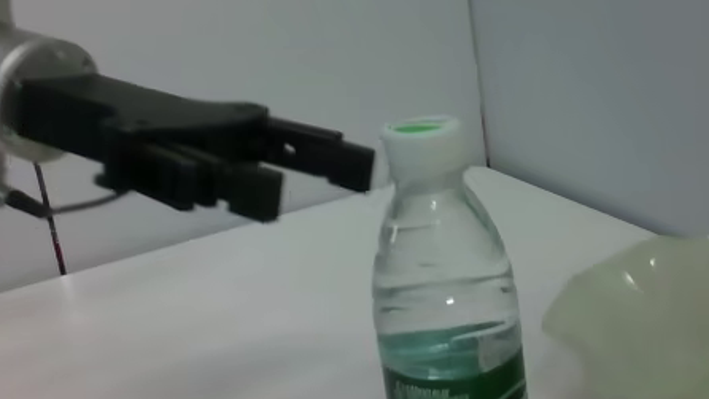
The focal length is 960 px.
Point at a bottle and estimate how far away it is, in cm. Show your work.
Position in the image: (453, 344)
Edges: (373, 319), (517, 303)
Size in the image = √((517 − 373)² + (319 − 303)²) = 145 px
Real size ≈ 5.9 cm
Distance from the camera = focal length × real size ÷ size in the image = 960 × 5.9 ÷ 145 = 39.1 cm
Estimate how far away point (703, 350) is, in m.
0.52
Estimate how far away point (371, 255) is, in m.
0.74
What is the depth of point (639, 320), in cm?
52.1
